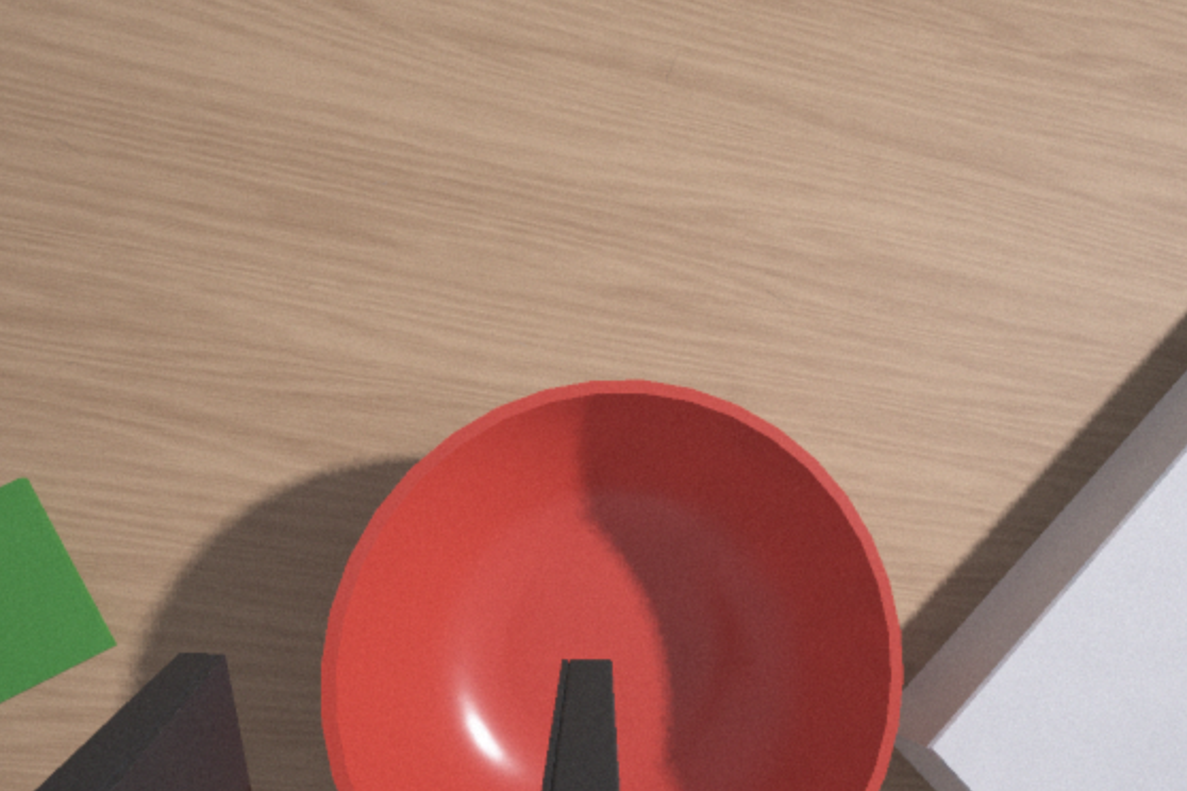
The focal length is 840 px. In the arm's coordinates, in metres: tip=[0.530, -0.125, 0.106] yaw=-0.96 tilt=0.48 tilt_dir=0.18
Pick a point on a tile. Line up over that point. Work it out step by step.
Tile: at (7, 602)
Spot straight below the gripper: (424, 644)
Gap right in the picture ≈ -0.096 m
Gap up in the picture ≈ 0.009 m
Picture right, in the arm's axes = (cos(yaw), sin(yaw)) = (cos(-0.96), sin(-0.96)) = (0.574, -0.819)
Picture up, in the arm's axes = (-sin(yaw), cos(yaw)) = (0.819, 0.574)
Move = gap right × picture right + gap up × picture up = -0.096 × (0.574, -0.819) + 0.009 × (0.819, 0.574) = (-0.048, 0.084) m
New position = tip + move = (0.530, -0.125) + (-0.048, 0.084) = (0.482, -0.041) m
Length of the move = √((-0.048)² + 0.084²) = 0.097 m
Lined up already (within 0.02 m)? 0.097 ≥ 0.02, so no
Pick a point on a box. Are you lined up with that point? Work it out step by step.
Box: at (1147, 679)
Spot straight below the gripper: (424, 644)
Gap right in the picture ≈ 0.190 m
Gap up in the picture ≈ -0.010 m
Picture right, in the arm's axes = (cos(yaw), sin(yaw)) = (cos(-0.96), sin(-0.96)) = (0.574, -0.819)
Picture up, in the arm's axes = (-sin(yaw), cos(yaw)) = (0.819, 0.574)
Move = gap right × picture right + gap up × picture up = 0.190 × (0.574, -0.819) + (-0.010) × (0.819, 0.574) = (0.101, -0.161) m
New position = tip + move = (0.530, -0.125) + (0.101, -0.161) = (0.631, -0.286) m
Length of the move = √(0.101² + (-0.161)²) = 0.190 m
Lined up (within 0.02 m)? 0.190 ≥ 0.02, so no
